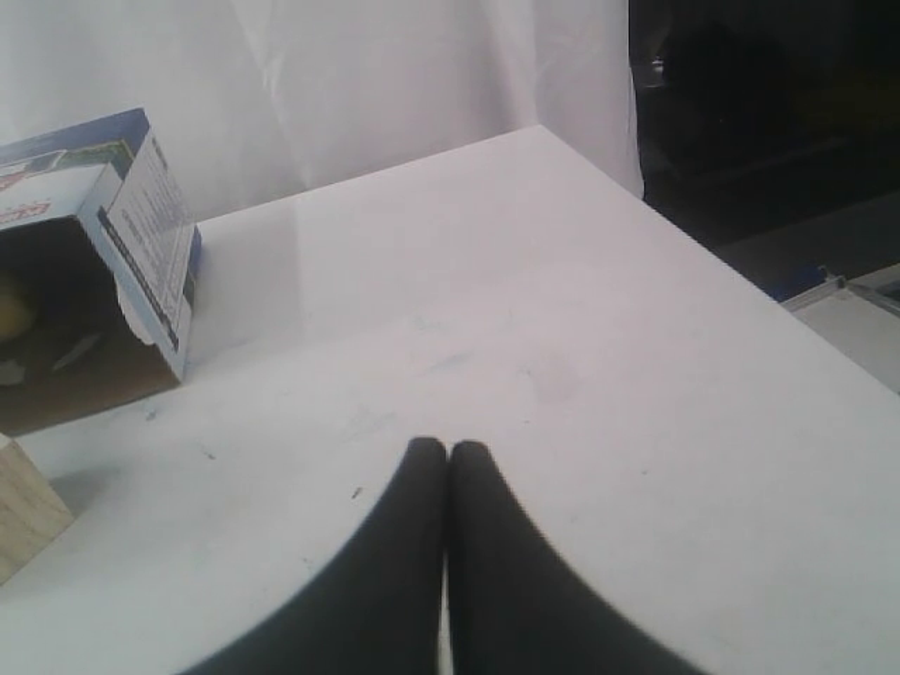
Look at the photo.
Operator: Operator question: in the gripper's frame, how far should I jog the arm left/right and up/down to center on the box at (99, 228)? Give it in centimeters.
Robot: Left 20.6 cm, then down 3.0 cm
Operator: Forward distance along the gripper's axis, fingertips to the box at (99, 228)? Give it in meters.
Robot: 0.313 m
